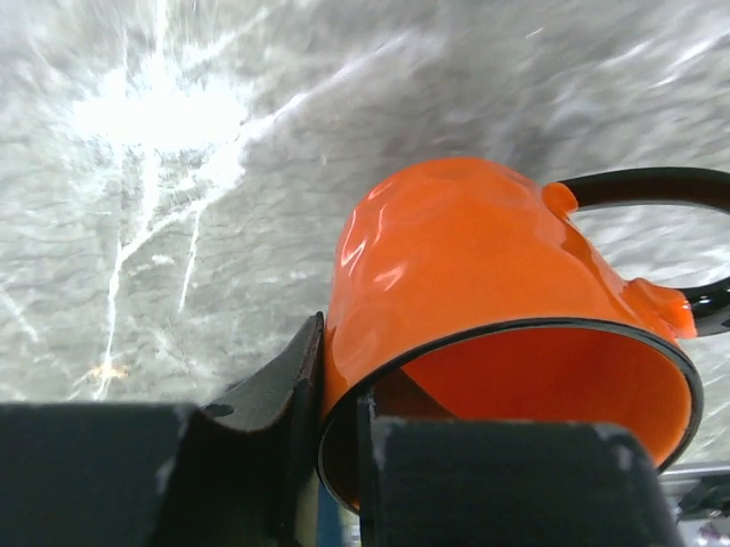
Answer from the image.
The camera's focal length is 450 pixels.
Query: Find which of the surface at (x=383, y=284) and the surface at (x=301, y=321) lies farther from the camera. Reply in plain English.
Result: The surface at (x=301, y=321) is the more distant one.
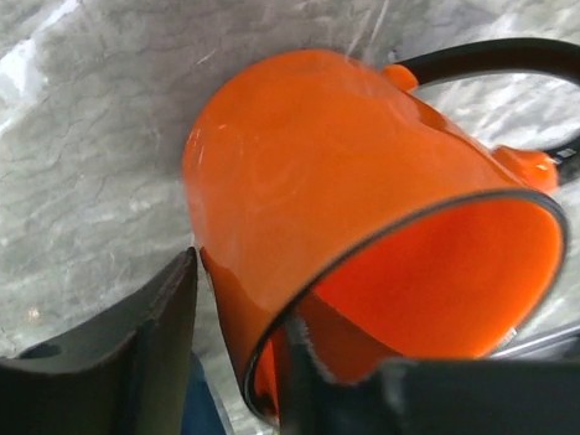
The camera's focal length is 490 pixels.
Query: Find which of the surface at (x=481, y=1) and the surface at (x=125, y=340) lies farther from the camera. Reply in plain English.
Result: The surface at (x=481, y=1) is the more distant one.
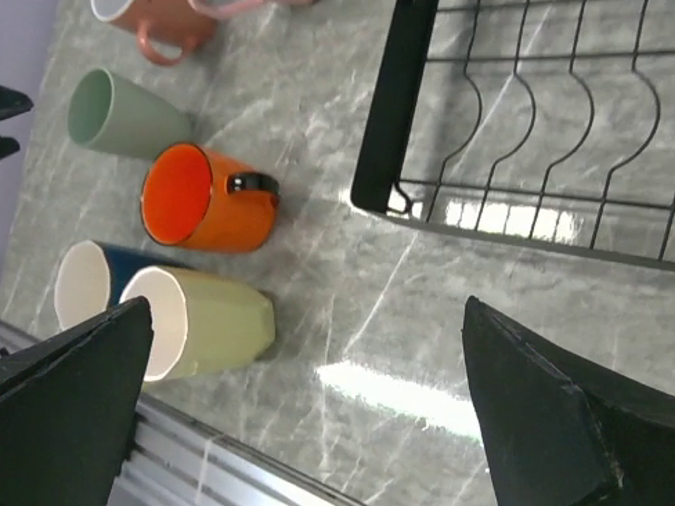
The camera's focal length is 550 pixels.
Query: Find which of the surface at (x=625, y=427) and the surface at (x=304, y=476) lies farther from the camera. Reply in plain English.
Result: The surface at (x=304, y=476) is the more distant one.
